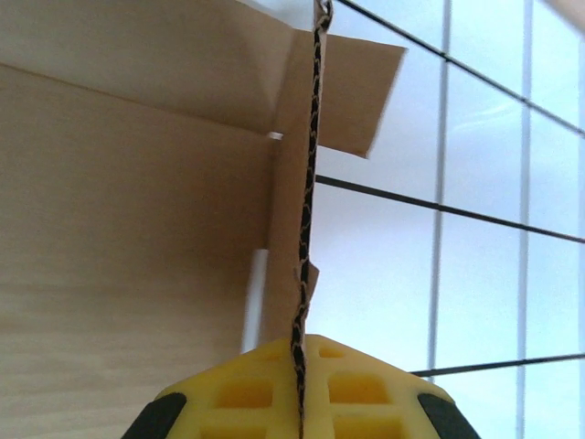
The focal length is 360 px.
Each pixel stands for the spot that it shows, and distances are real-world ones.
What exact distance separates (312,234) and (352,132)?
0.182 feet

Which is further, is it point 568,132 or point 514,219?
point 568,132

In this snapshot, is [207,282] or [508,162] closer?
[207,282]

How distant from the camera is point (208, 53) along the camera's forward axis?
6.07 inches

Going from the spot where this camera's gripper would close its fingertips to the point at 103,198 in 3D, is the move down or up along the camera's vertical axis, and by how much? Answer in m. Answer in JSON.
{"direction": "up", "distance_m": 0.043}

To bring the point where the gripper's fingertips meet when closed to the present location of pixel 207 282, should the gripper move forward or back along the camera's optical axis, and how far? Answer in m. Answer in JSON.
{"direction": "forward", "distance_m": 0.056}

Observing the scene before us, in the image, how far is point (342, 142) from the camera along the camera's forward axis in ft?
0.478

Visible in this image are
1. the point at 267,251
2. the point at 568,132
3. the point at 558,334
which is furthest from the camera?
the point at 568,132

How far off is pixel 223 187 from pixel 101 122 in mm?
51

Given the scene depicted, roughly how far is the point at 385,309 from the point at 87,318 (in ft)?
0.471

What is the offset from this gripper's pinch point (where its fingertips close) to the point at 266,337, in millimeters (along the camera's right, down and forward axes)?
(-13, 14, 59)

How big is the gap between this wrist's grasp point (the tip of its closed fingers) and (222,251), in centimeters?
7.2

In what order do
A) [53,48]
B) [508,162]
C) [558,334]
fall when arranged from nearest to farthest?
[53,48] < [508,162] < [558,334]

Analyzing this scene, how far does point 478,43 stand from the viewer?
25.5cm

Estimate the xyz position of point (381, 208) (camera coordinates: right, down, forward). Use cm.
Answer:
(5.0, -0.8, 20.0)

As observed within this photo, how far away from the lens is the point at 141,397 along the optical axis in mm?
134

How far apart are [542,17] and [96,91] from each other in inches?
13.96

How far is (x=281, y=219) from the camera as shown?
6.03 inches

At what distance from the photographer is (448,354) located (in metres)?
0.223

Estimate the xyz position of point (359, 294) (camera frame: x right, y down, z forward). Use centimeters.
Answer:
(3.5, 3.7, 18.9)

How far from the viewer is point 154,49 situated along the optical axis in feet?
0.468

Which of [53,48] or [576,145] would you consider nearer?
[53,48]

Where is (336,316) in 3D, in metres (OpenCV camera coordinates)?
(0.022, 0.047, 0.182)

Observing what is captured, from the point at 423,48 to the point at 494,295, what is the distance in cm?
17.3

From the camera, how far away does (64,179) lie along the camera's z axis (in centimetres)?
12.5

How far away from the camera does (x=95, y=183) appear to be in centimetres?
13.0

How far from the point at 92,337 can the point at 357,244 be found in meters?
0.127
